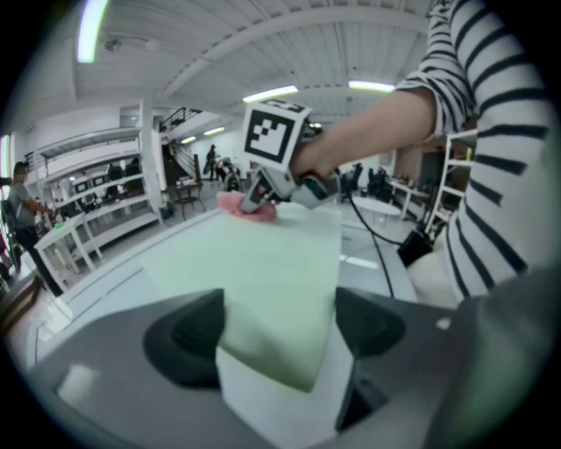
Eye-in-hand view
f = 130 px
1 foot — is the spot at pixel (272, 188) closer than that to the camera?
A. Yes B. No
A. Yes
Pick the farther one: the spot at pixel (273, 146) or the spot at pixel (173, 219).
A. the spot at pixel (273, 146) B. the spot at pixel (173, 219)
B. the spot at pixel (173, 219)
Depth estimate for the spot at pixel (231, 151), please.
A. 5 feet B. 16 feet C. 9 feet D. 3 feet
B. 16 feet
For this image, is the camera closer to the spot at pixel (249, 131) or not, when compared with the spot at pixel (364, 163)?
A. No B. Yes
B. Yes
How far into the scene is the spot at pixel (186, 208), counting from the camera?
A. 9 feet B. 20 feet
A. 9 feet
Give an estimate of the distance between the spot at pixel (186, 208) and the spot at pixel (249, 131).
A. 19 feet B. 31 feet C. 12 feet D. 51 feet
C. 12 feet
